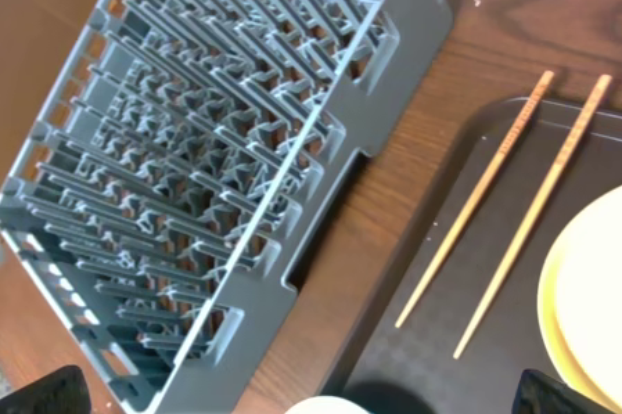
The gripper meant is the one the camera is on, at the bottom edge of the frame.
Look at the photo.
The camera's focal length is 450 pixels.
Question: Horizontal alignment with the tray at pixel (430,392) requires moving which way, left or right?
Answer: Right for the tray at pixel (430,392).

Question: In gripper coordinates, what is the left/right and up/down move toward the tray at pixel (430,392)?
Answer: You'd move 10.7 cm right and 18.7 cm down.

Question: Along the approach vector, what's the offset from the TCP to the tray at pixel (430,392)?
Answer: That'd be 20.6 cm.

